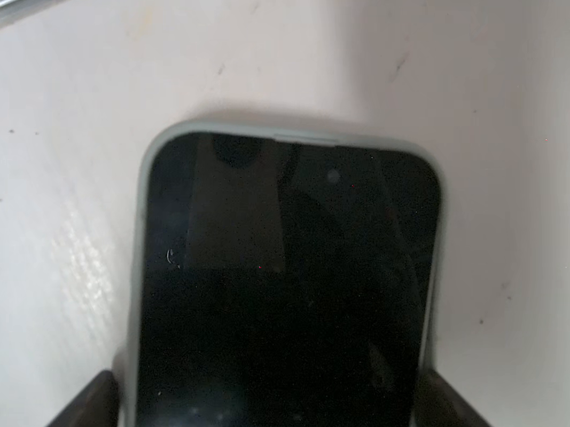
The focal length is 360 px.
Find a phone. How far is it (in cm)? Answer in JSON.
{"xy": [252, 306], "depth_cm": 8.4}
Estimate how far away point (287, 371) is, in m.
0.09
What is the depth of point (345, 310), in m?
0.09
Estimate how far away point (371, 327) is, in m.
0.09
